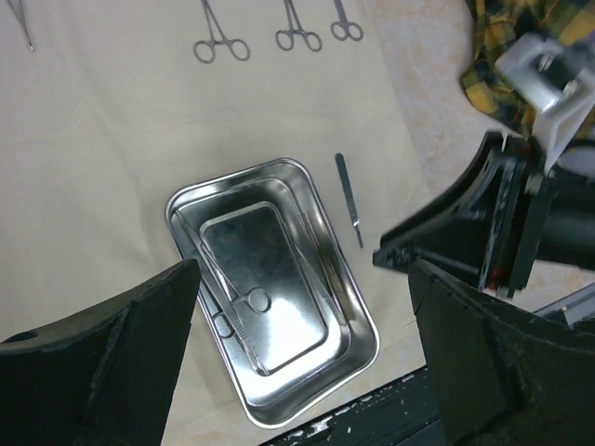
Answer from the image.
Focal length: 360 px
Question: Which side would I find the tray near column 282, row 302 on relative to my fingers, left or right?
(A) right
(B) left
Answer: B

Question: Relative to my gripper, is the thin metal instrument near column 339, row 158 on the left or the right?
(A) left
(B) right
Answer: B

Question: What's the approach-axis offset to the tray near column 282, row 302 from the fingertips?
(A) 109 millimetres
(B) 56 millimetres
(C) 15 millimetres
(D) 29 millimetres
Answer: A

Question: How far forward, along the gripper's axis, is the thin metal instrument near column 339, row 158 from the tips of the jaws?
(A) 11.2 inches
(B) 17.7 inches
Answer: A

